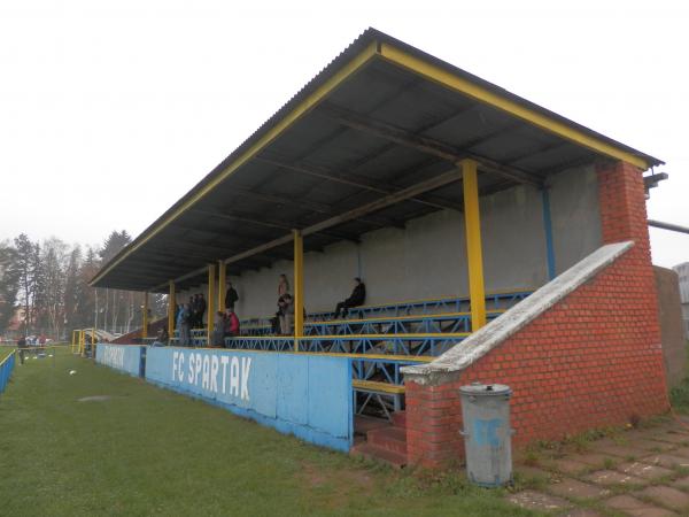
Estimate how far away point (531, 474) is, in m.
4.43
